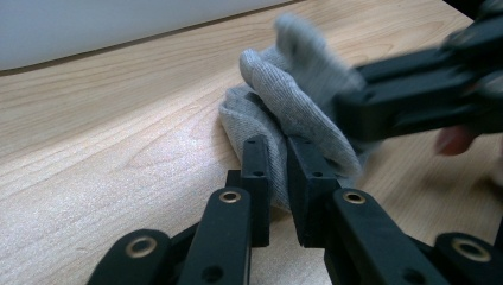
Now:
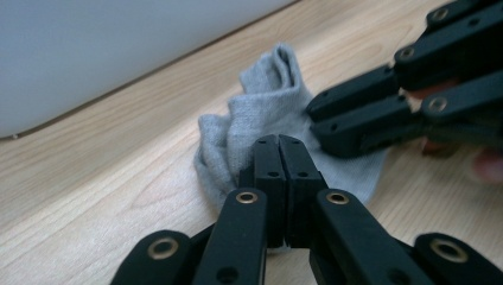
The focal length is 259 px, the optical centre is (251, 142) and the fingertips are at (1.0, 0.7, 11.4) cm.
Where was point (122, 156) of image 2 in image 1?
[118, 114]
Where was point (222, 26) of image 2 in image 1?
[228, 7]
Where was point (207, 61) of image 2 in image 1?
[209, 38]
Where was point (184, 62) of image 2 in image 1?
[186, 34]
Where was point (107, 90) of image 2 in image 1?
[104, 45]
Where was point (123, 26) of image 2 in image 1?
out of view
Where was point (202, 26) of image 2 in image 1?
[210, 2]
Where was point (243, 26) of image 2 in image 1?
[246, 13]
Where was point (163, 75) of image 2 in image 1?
[163, 42]
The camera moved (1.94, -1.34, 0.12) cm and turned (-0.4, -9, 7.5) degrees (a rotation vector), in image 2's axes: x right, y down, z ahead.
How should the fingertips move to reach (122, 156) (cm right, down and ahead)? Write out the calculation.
Match in image 1: (118, 114)
Lens distortion: small
Corrected for the turn = (118, 114) rotated by (0.4, 9, -7.5) degrees = (163, 128)
Shift in x = 163 - 122 = 41 px
Pixels from centre = 163 - 251 = -88 px
Depth = (focal length * move right - pixels from centre * move ahead) / shift = (259 * 1.94 - (-88) * 0.12) / 41 = (502.46 - (-10.56)) / 41 = 513.02 / 41 = 12.5 cm
Right of the camera = (x - centre x) * depth / focal length = (122 - 251) * 12.5 / 259 = -6.2 cm
Down from the camera = (y - centre y) * depth / focal length = (156 - 142) * 12.5 / 259 = 0.7 cm
Offset = (right, down, depth) - fingertips = (-6.2, 0.7, 12.5) - (1.0, 0.7, 11.4) = (-7.2, 0.0, 1.1) cm
Between the fingers? no
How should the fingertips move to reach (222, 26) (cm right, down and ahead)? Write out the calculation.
Match in image 1: (228, 7)
Lens distortion: small
Corrected for the turn = (228, 7) rotated by (0.4, 9, -7.5) degrees = (251, 7)
Shift in x = 251 - 222 = 29 px
Pixels from centre = 251 - 251 = 0 px
Depth = (focal length * move right - pixels from centre * move ahead) / shift = (259 * 1.94 - 0 * 0.12) / 29 = (502.46 - 0) / 29 = 502.46 / 29 = 17.3 cm
Right of the camera = (x - centre x) * depth / focal length = (222 - 251) * 17.3 / 259 = -1.9 cm
Down from the camera = (y - centre y) * depth / focal length = (26 - 142) * 17.3 / 259 = -7.7 cm
Offset = (right, down, depth) - fingertips = (-1.9, -7.7, 17.3) - (1.0, 0.7, 11.4) = (-2.9, -8.4, 5.9) cm
Between the fingers? no
